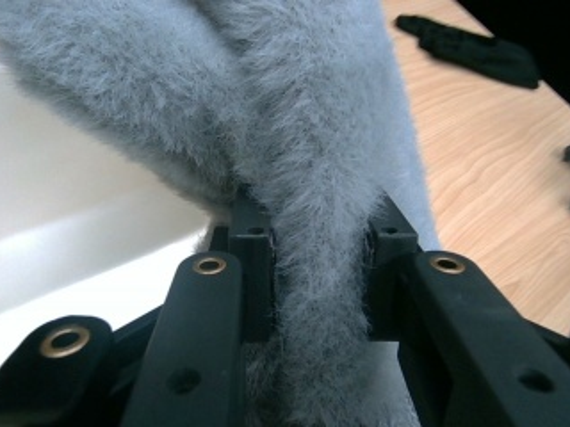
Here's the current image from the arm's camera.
how far is it the spot at (171, 150) to the spot at (179, 34)
(in millimeters) Reply in plain English.

Between the spot at (171, 150) and the spot at (179, 34), the distance is 27mm.

how far is it the spot at (184, 217) to the spot at (314, 235)
(in millimeters) Reply in plain English.

Between the spot at (184, 217) and the spot at (314, 235), the distance is 251mm.

how far is it the spot at (488, 267) to the spot at (433, 191)
(in millimeters) Reply in plain English.

Between the spot at (488, 267) and the spot at (433, 191), the distance is 95mm.

Camera-to-spot at (433, 191) range (millimeters)? Reply in plain English.

The range from the camera to the spot at (433, 191) is 421mm.

